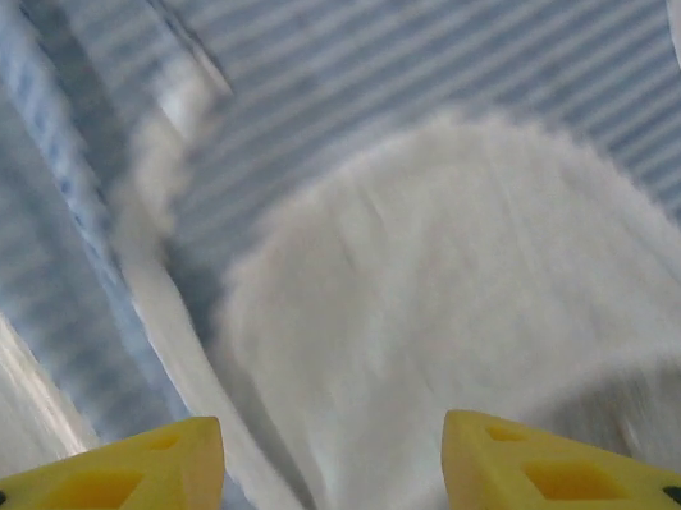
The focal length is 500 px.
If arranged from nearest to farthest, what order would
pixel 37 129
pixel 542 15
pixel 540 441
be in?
pixel 540 441 → pixel 37 129 → pixel 542 15

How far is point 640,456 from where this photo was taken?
206 mm

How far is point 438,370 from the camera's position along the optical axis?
18.4 cm

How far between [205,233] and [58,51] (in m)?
0.070

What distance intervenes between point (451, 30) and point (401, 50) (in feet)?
0.065

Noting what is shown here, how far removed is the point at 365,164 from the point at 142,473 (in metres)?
0.124

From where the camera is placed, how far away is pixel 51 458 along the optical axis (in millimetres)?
158

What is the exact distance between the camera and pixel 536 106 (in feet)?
0.598

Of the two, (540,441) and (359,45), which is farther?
(359,45)

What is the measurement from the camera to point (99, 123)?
0.499 ft

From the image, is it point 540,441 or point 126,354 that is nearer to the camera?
point 540,441

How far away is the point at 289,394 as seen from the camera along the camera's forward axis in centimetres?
17.3

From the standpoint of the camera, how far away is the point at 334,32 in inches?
6.48

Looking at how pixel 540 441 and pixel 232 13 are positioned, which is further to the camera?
pixel 232 13

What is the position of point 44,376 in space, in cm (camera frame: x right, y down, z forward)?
(-9.4, 3.9, 15.6)

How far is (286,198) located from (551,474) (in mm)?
117

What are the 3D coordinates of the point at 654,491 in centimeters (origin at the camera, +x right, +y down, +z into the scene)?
(3.9, 3.0, 6.3)

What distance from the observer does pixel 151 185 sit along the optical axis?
0.157m

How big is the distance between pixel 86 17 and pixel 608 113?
18.4cm

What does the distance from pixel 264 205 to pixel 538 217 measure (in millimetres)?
101

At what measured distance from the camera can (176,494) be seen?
69 mm

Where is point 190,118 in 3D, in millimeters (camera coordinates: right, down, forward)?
(-48, -44, 158)

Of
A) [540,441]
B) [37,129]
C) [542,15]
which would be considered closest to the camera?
[540,441]
